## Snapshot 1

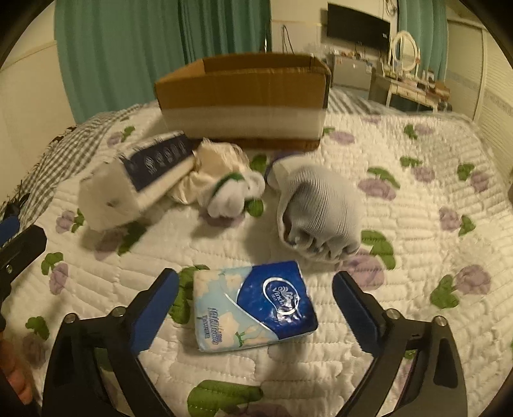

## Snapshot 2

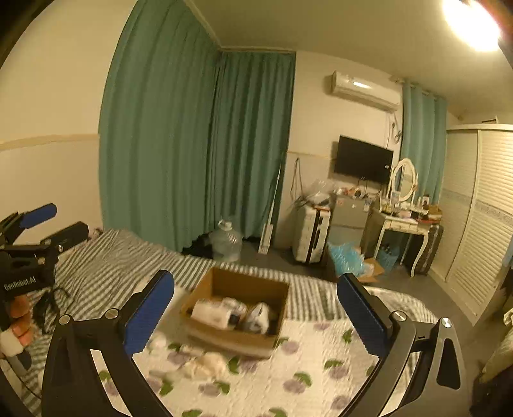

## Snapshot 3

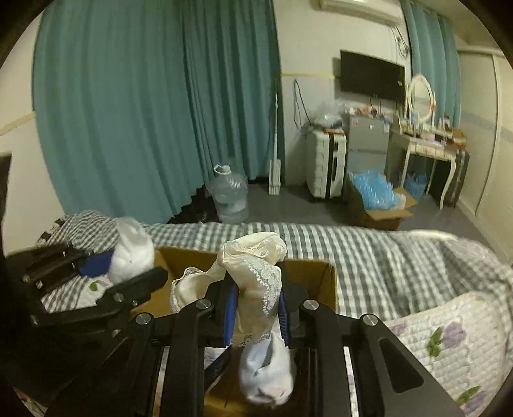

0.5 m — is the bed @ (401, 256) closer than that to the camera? yes
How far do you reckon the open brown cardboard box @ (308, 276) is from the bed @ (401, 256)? 0.25 m
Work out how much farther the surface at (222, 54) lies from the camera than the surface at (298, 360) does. 1.26 m
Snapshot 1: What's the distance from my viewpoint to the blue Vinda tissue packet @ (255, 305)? 0.11 m
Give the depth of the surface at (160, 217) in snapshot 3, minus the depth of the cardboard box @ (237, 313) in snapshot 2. 0.93 m
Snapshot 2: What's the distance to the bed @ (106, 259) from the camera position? 0.54 m
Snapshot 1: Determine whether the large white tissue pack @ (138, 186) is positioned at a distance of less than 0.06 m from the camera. no
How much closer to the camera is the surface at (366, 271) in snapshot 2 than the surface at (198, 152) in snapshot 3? 0.46 m
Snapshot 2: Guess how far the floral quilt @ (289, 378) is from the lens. 0.33 m
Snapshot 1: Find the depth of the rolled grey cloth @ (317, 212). 0.12 m
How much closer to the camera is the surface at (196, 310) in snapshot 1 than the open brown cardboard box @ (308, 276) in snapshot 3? 0.11 m
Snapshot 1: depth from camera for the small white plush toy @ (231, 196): 0.15 m
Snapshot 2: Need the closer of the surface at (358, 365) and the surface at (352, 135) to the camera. the surface at (358, 365)
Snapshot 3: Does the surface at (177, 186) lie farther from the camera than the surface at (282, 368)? yes
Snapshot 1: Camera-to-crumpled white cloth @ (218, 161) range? 0.20 m
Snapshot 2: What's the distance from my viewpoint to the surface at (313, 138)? 2.03 m
